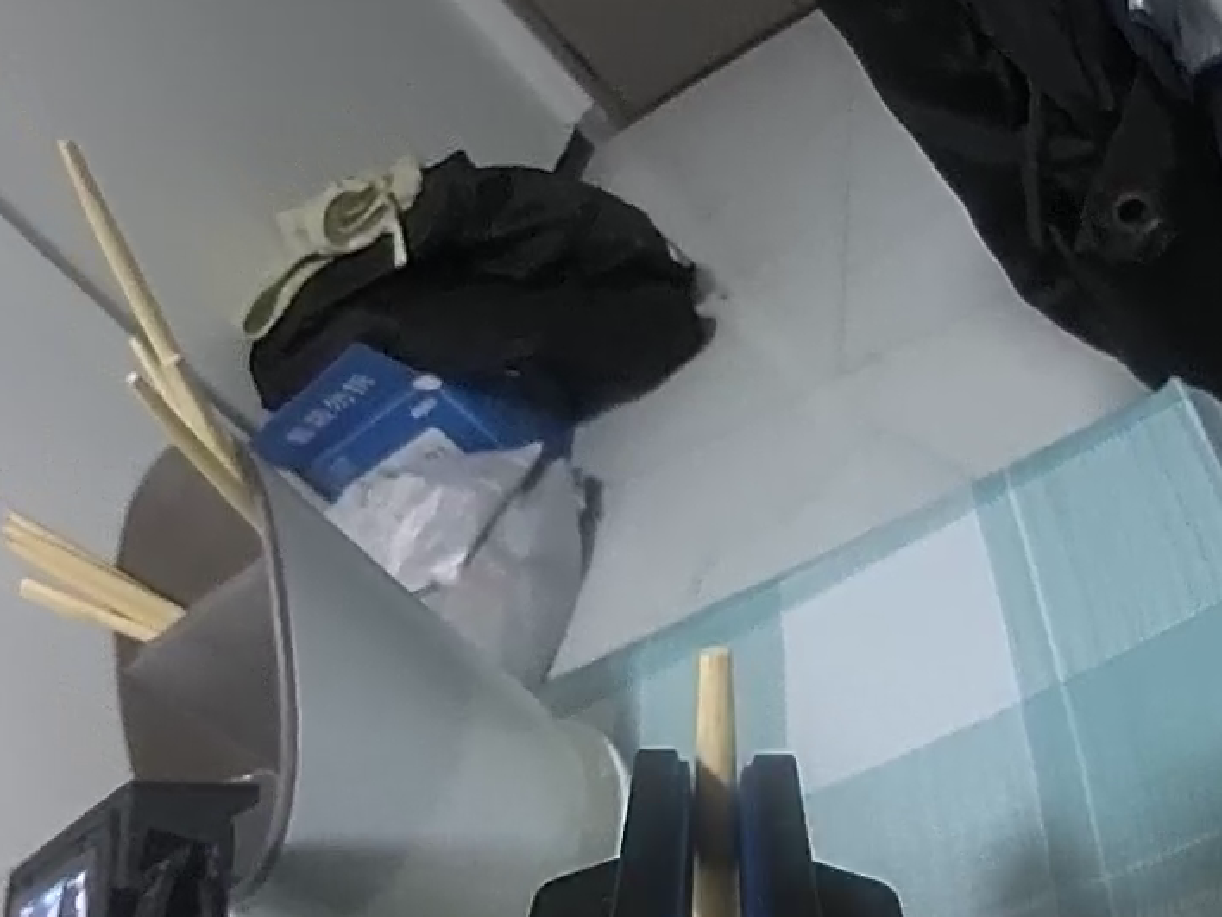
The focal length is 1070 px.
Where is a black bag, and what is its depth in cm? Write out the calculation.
Position in the image: (539, 289)
Edge pixels: (307, 279), (695, 295)
Size in the image = sqrt((695 - 307)^2 + (295 - 279)^2) = 388 px
Actual size: about 53.5 cm
Distance from the camera = focal length * actual size / size in the image = 1070 * 53.5 / 388 = 147.5 cm
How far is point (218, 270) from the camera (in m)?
1.465
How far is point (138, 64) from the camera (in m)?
1.443
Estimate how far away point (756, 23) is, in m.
2.370
